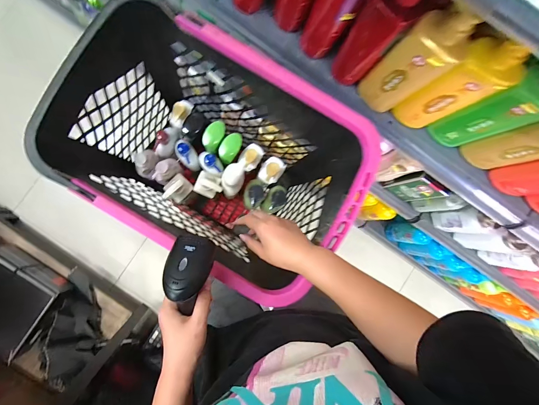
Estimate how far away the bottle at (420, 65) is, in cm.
48.0
